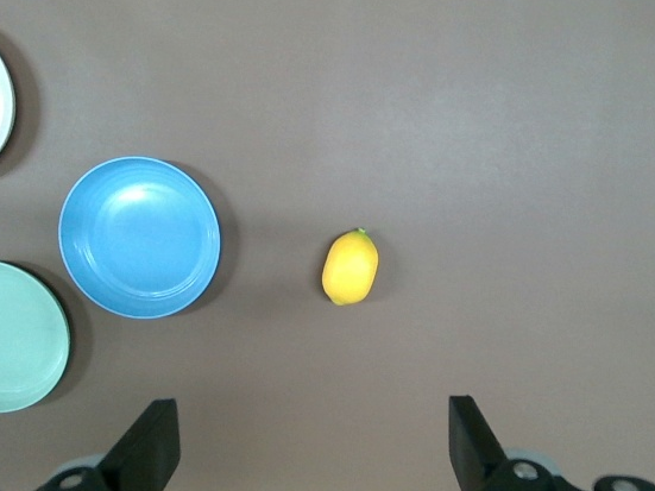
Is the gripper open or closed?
The gripper is open, with its two fingers spread well apart.
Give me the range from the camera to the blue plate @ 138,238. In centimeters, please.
around 58.7 centimeters
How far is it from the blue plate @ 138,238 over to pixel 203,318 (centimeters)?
around 13.0 centimeters
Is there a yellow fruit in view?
Yes, near the middle.
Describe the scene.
A plain grey surface holds a yellow lemon-like fruit near the middle and a round blue plate to its left. A pale green plate and a whitish round item are partly cut off at the left edge. Two dark gripper fingers reach in from the bottom.
